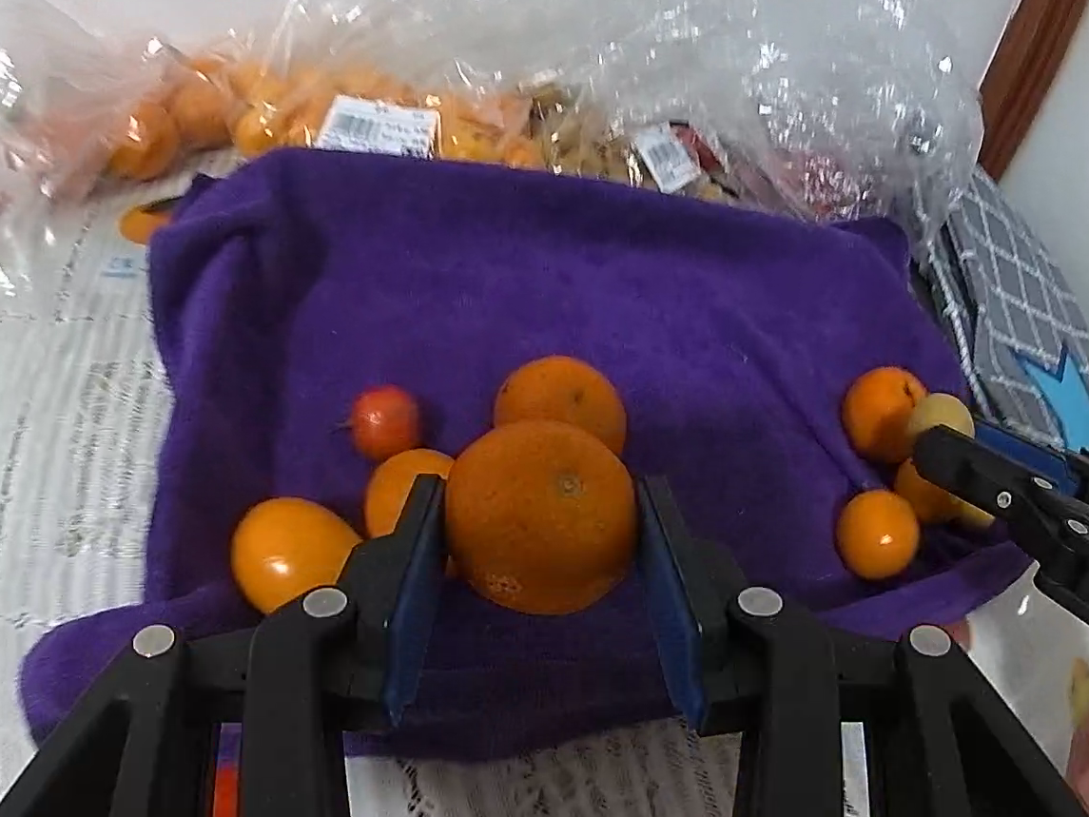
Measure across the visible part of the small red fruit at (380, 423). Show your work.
Physical size ~ 2.2 cm
Edges: (351, 436), (419, 407)
Size in the image = sqrt((419 - 351)**2 + (436 - 407)**2) = 74 px
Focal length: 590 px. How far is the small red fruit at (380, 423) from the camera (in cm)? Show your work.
Distance = focal length * physical size / size in the image = 590 * 2.2 / 74 = 17.5 cm
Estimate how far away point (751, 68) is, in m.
0.332
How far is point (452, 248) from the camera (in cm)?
25.0
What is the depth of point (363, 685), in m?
0.066
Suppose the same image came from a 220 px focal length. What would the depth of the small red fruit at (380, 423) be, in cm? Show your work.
Distance = focal length * physical size / size in the image = 220 * 2.2 / 74 = 6.5 cm
